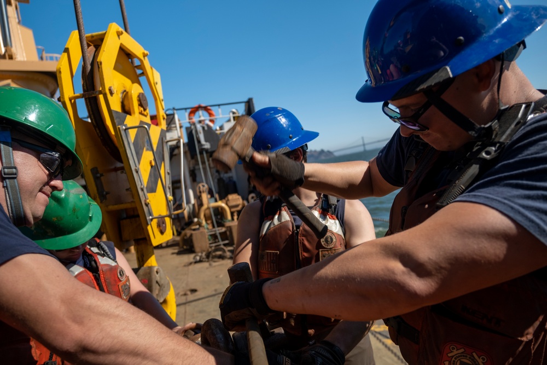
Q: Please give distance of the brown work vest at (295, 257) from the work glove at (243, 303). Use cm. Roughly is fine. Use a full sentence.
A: In the real scene, the brown work vest at (295, 257) and the work glove at (243, 303) are separated by 37 centimetres, point to point.
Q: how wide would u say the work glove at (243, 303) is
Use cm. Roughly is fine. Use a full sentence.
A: The work glove at (243, 303) measures 11 centimetres across.
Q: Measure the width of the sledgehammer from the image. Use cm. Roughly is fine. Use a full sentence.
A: The sledgehammer has a width of 15 centimetres.
